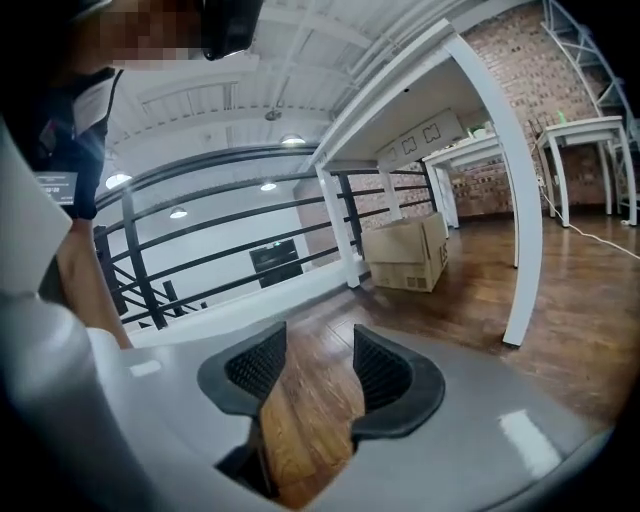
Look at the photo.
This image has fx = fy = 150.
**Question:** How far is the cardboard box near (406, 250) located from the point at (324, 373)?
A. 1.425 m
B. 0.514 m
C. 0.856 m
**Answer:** B

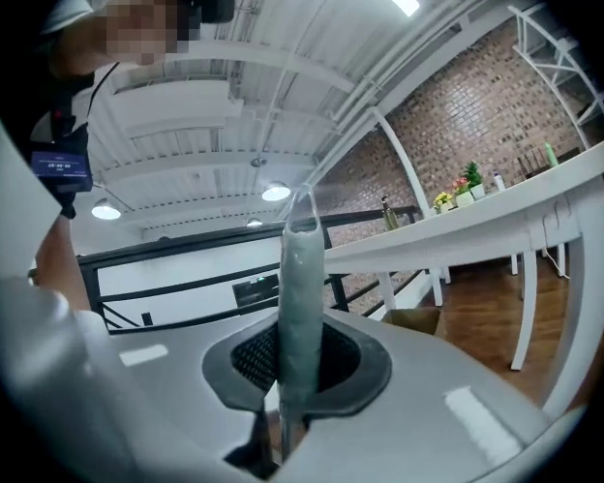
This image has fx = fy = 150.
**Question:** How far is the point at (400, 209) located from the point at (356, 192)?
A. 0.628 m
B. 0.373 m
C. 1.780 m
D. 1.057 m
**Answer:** D

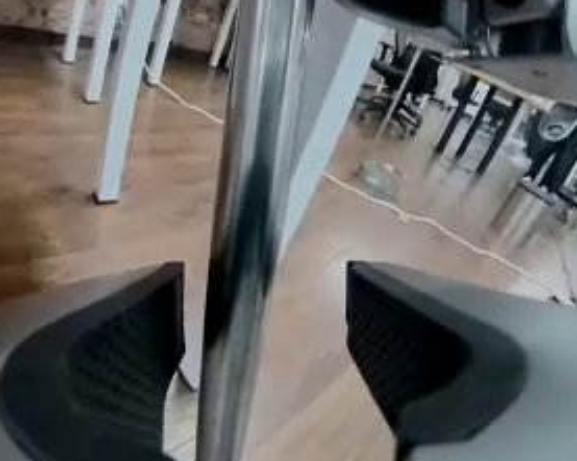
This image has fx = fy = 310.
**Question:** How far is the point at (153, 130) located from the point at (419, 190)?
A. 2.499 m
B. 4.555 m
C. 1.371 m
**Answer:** C

